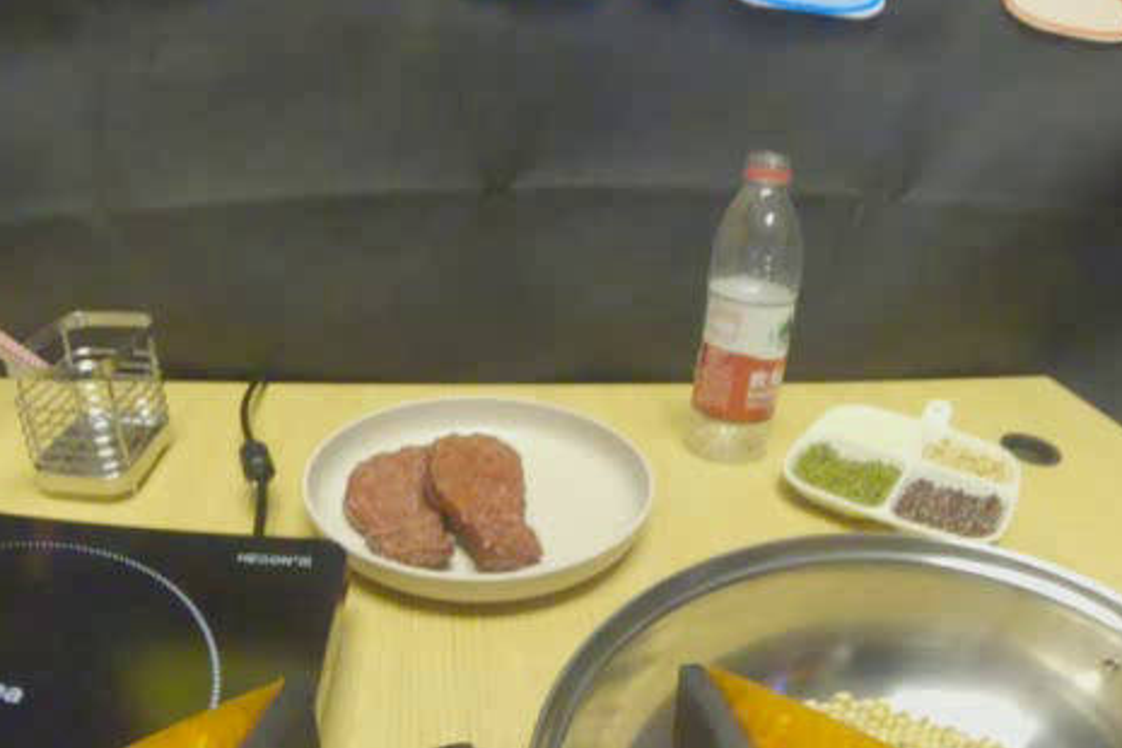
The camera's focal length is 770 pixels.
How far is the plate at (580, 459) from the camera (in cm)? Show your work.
True size ≈ 21.0 cm
Edge pixels: (305, 499), (652, 499)
Size in pixels = 652 - 305 = 347 px
Depth = focal length × true size / size in pixels = 770 × 21.0 / 347 = 46.6 cm
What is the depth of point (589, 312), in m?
0.639
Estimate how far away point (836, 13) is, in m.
0.537
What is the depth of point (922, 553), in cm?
28.8
